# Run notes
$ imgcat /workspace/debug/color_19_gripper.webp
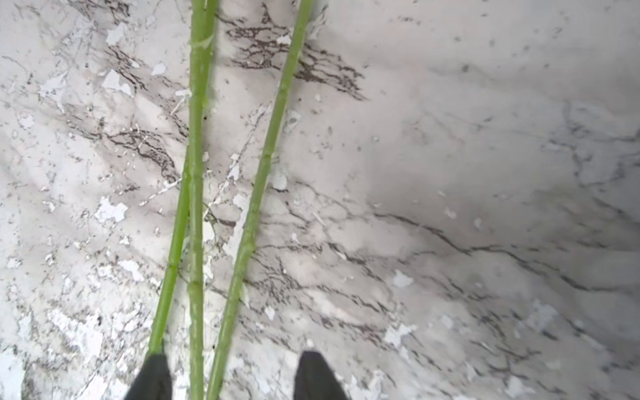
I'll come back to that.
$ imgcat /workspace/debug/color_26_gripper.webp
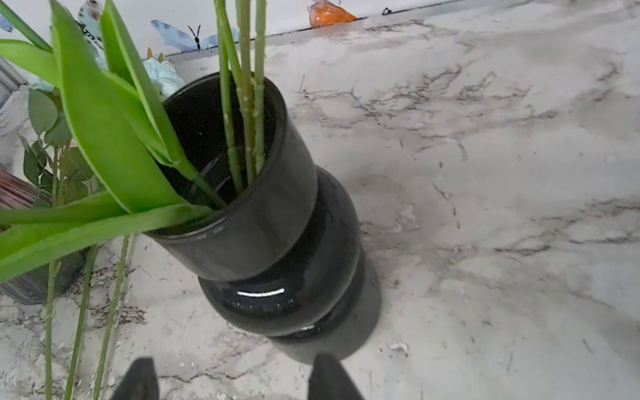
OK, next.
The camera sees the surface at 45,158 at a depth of 0.408 m.
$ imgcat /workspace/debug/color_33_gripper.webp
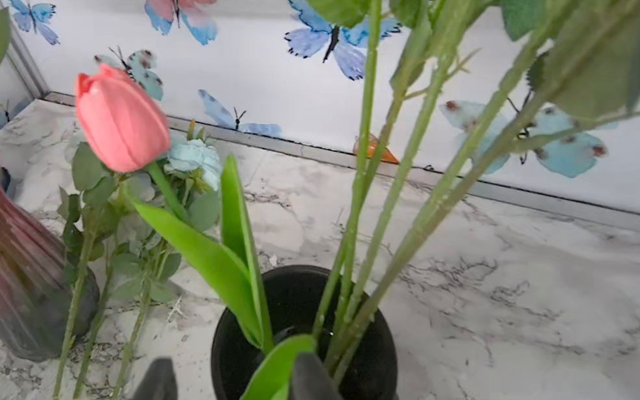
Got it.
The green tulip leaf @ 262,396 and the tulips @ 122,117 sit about 0.113 m from each other.
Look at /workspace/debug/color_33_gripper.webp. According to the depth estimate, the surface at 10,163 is 0.620 m from the camera.
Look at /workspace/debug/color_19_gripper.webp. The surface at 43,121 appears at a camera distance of 0.199 m.
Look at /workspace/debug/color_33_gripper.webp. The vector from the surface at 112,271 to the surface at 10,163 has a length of 0.320 m.
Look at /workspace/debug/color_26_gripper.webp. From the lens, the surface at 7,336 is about 0.422 m away.
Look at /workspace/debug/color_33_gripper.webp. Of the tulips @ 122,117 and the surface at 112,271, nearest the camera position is the tulips @ 122,117.
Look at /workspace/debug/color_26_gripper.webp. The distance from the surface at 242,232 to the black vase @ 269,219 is 0.013 m.
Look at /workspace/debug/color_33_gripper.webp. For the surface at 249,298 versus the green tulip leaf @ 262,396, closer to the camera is the green tulip leaf @ 262,396.
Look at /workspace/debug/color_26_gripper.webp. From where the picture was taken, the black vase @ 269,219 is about 0.189 m away.
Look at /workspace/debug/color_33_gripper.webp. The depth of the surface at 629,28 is 0.137 m.
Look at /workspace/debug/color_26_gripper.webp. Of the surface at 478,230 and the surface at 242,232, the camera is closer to the surface at 242,232.
